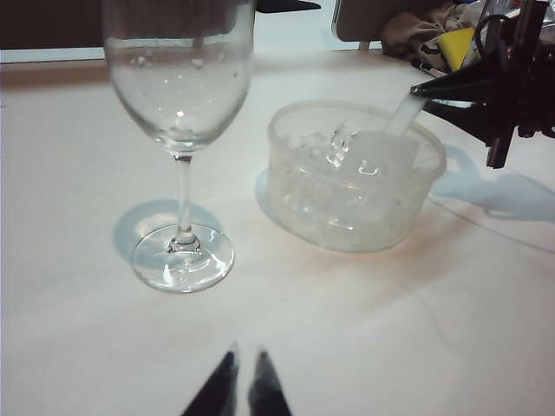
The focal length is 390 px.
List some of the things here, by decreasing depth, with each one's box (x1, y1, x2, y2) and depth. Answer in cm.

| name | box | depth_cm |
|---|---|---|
| clear plastic bowl | [267, 101, 446, 252] | 29.1 |
| clear wine glass | [103, 0, 254, 293] | 19.3 |

